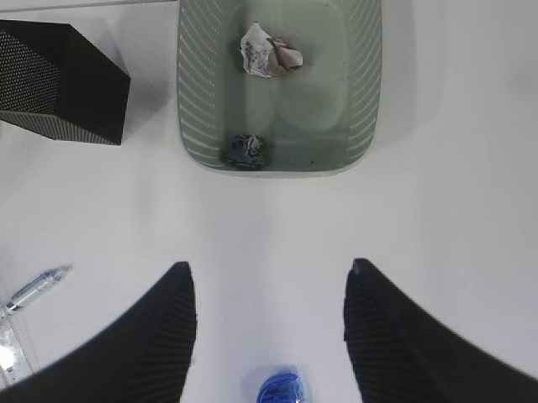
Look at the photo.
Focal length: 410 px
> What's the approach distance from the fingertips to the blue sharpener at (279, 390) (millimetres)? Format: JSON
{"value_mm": 151}
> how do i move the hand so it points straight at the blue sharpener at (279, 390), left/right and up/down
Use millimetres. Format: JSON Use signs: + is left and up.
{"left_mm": -13, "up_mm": -235}
